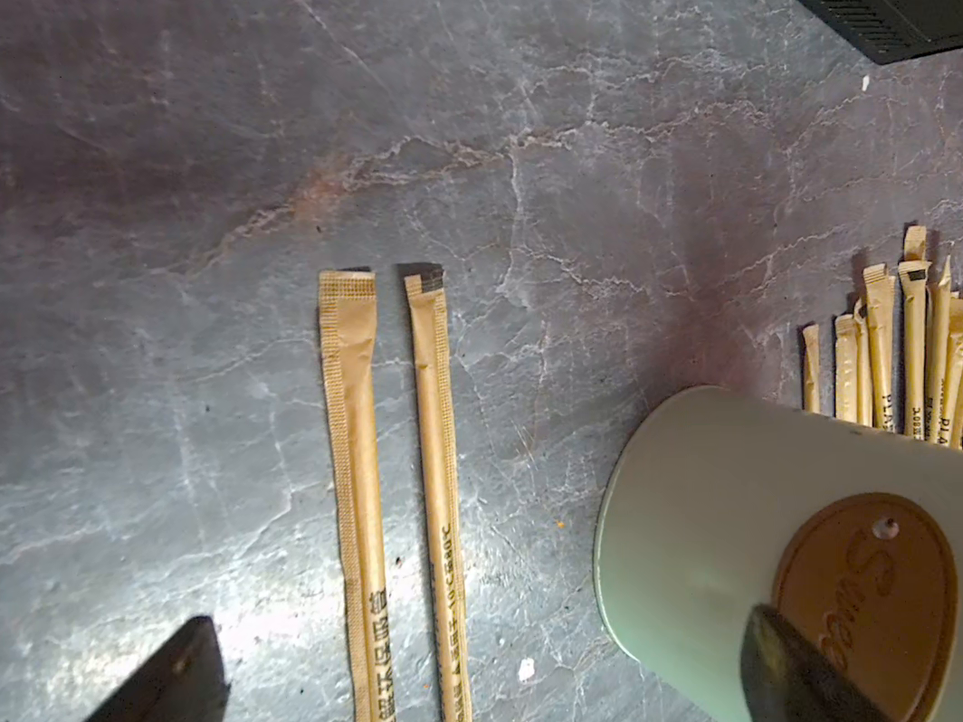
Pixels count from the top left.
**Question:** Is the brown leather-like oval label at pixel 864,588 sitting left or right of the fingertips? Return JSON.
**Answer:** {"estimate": "right"}

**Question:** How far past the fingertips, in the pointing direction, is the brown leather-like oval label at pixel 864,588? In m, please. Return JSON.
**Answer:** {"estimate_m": 0.040}

